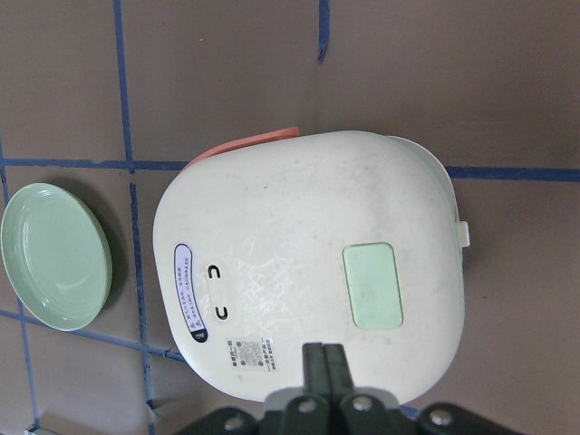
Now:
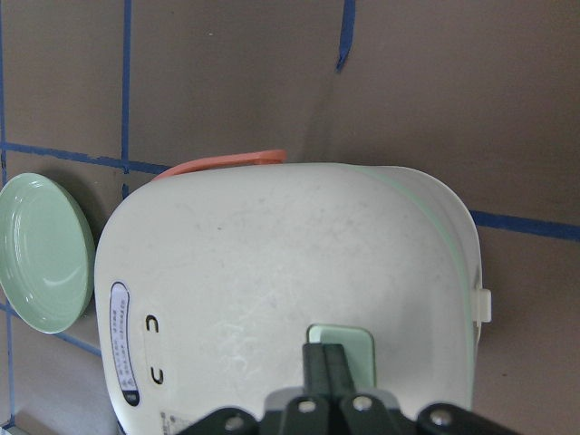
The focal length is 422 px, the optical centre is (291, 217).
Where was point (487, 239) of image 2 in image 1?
[458, 187]
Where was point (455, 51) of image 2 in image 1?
[417, 36]
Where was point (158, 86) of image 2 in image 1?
[155, 90]
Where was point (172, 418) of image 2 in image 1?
[238, 343]
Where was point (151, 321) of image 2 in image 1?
[213, 270]
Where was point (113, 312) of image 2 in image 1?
[178, 269]
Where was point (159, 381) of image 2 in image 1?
[224, 316]
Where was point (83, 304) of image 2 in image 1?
[104, 299]
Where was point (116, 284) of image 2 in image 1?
[179, 246]
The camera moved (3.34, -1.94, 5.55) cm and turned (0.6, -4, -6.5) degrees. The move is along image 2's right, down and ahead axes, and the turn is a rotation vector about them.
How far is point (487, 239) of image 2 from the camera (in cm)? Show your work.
In image 1: (458, 187)
Lens distortion: small
With the camera's turn undone = (458, 187) rotated by (-0.6, 4, 6.5) degrees = (495, 212)
Shift in y = 212 − 239 = -27 px
Pixels from centre = 212 − 217 = -5 px
Depth = (focal length × move down − pixels from centre × move ahead) ÷ shift = (422 × (-1.94) − (-5) × 5.55) ÷ (-27) = (-818.68 − (-27.75)) ÷ (-27) = -790.93 ÷ (-27) = 29.3 cm
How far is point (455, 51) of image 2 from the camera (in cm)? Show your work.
In image 1: (417, 36)
Lens distortion: small
With the camera's turn undone = (417, 36) rotated by (-0.6, 4, 6.5) degrees = (469, 54)
Shift in x = 469 − 455 = 14 px
Pixels from centre = 469 − 291 = 178 px
Depth = (focal length × move right − pixels from centre × move ahead) ÷ shift = (422 × 3.34 − 178 × 5.55) ÷ 14 = (1409.48 − 987.9) ÷ 14 = 421.58 ÷ 14 = 30.1 cm
